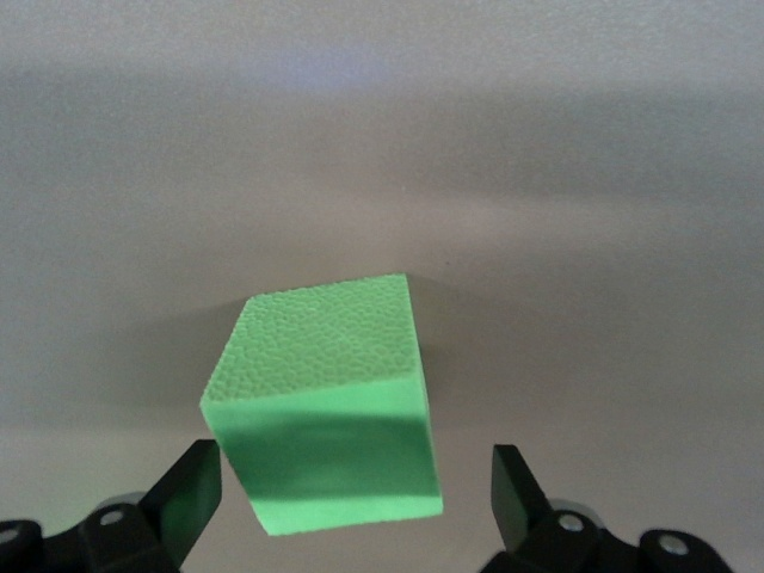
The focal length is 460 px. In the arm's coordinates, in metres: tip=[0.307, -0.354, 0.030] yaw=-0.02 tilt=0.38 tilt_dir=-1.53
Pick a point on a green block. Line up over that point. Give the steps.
Green block: pixel (316, 414)
Spot straight below the gripper: (356, 466)
Offset right in the picture ≈ -0.009 m
Offset up in the picture ≈ 0.044 m
Picture right, in the arm's axes = (cos(yaw), sin(yaw)) = (cos(-0.02), sin(-0.02)) = (1.000, -0.020)
Picture up, in the arm's axes = (-sin(yaw), cos(yaw)) = (0.020, 1.000)
Move = offset right × picture right + offset up × picture up = -0.009 × (1.000, -0.020) + 0.044 × (0.020, 1.000) = (-0.008, 0.044) m
Target = tip + move = (0.307, -0.354) + (-0.008, 0.044) = (0.299, -0.310) m
Length of the move = √((-0.008)² + 0.044²) = 0.045 m
Already lined up (within 0.02 m)? 0.045 ≥ 0.02, so no
